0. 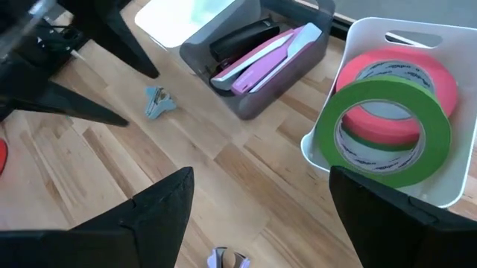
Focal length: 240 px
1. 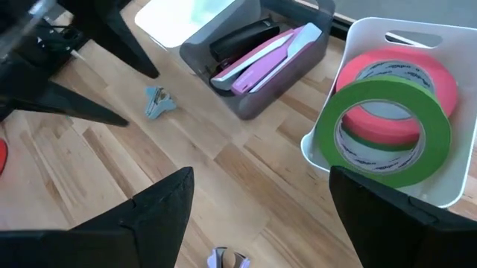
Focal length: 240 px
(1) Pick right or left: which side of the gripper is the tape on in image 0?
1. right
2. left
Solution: 1.
